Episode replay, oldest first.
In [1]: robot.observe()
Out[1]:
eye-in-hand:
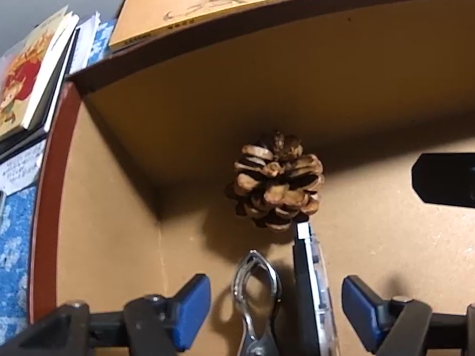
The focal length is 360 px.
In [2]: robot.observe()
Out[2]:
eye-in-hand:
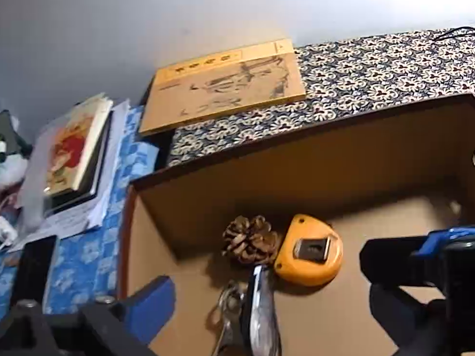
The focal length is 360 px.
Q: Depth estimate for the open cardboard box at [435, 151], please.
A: ~0.322 meters.
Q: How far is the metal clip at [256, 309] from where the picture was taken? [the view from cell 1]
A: ~0.186 meters.
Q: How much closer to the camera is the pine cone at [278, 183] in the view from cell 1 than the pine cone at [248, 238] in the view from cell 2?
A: 0.128 meters.
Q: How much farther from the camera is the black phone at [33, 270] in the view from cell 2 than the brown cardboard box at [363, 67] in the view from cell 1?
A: 0.216 meters.
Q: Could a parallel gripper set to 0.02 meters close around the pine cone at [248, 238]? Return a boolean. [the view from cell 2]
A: False
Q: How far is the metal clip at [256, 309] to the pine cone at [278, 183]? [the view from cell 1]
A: ~0.068 meters.
